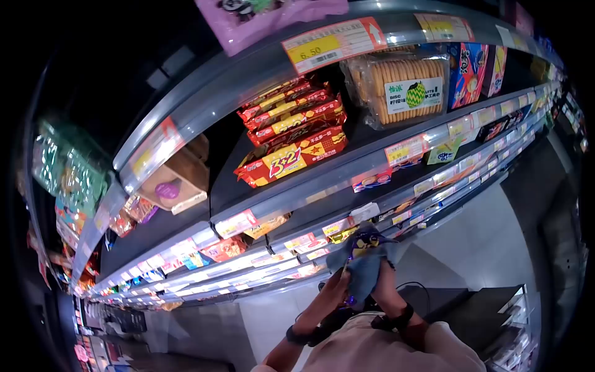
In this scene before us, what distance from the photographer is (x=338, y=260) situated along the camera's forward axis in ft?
1.436

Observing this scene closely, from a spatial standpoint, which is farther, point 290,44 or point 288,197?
point 288,197

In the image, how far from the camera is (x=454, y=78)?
21.6 centimetres

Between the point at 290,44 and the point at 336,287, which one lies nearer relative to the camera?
the point at 290,44

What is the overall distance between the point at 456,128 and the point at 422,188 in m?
0.258

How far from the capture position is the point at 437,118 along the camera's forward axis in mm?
282

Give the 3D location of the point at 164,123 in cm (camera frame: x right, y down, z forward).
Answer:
(-14.4, -7.9, 14.7)

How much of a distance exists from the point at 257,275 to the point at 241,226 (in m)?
0.696

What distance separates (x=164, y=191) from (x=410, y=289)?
1.540m

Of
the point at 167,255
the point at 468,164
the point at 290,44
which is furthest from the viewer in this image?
the point at 468,164

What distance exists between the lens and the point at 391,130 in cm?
31.0

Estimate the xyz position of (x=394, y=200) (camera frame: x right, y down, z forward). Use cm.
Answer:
(26.9, 0.4, 52.0)

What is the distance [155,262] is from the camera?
418mm

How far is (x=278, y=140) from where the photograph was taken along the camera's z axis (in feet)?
1.035

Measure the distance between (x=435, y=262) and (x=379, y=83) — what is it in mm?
1426

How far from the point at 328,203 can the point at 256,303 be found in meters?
1.528

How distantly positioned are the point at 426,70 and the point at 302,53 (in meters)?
0.237

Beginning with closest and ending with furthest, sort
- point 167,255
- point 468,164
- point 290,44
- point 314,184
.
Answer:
point 290,44 < point 314,184 < point 167,255 < point 468,164

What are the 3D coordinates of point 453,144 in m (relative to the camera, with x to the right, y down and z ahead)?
(0.430, -0.158, 0.404)

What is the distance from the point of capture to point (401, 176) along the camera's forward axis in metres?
0.528

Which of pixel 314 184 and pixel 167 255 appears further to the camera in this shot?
pixel 167 255

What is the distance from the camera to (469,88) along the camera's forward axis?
0.759 feet

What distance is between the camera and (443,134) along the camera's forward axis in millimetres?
290
